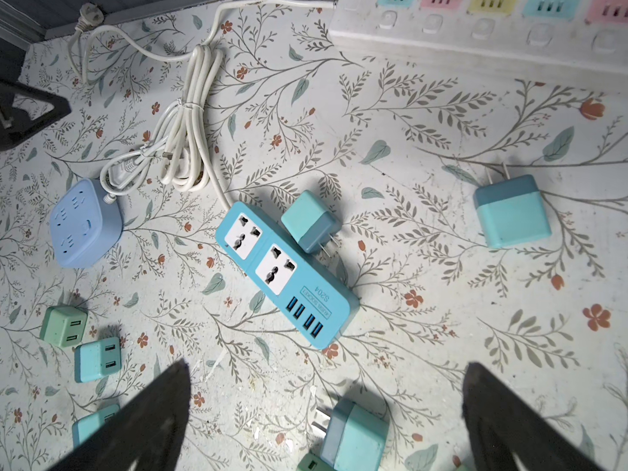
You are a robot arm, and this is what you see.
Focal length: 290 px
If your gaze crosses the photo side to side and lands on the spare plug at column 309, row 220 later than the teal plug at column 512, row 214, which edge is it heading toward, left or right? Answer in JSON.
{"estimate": "left"}
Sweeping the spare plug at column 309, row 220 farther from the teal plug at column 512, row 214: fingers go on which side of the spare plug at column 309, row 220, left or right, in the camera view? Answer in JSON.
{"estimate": "right"}
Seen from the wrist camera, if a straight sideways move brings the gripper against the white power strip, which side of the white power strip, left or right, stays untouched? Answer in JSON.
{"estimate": "right"}
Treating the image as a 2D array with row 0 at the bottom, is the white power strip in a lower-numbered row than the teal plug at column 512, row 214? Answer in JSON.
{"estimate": "no"}
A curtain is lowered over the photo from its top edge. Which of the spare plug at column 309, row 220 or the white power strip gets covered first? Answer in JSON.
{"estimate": "the white power strip"}
